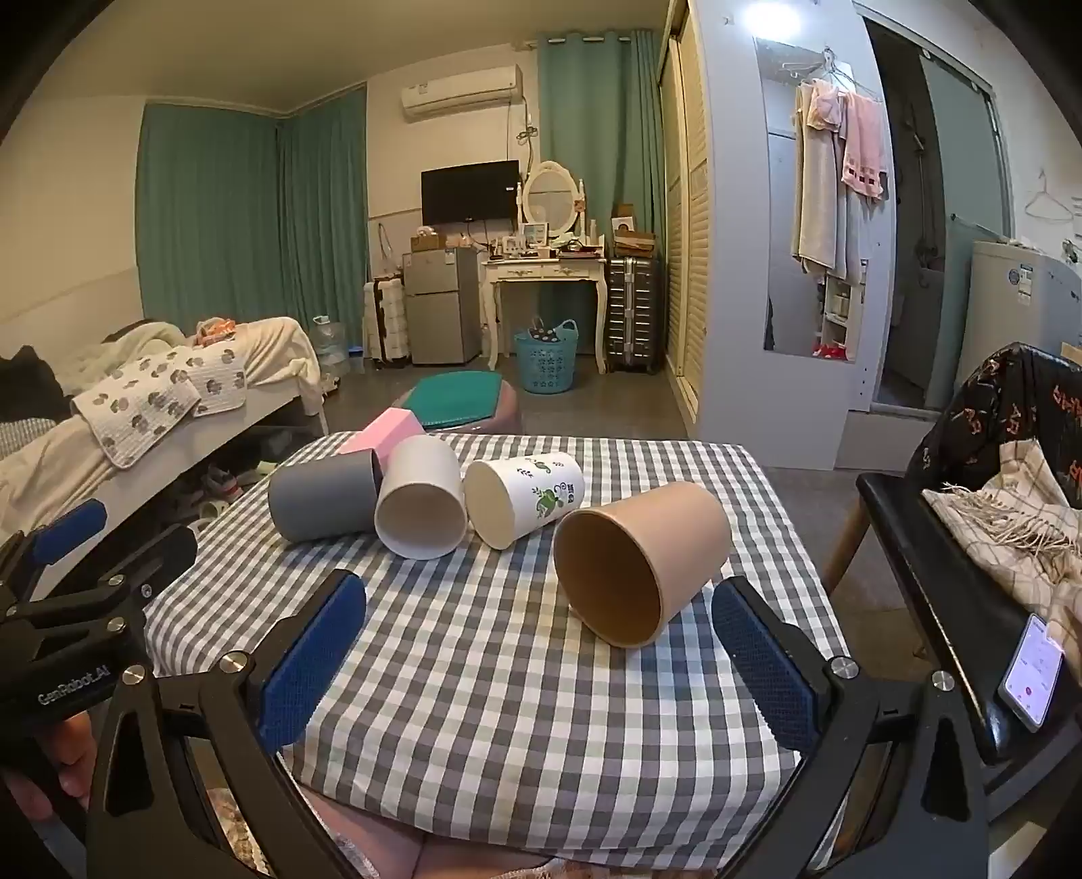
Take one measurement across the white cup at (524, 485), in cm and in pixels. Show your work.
Real size: about 5.8 cm
Endpoints: (521, 457), (529, 532)
Apparent size = sqrt((529 - 521)^2 + (532 - 457)^2) = 75 px
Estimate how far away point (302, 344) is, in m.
1.540
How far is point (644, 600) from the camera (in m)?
0.262
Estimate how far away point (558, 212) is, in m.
2.417
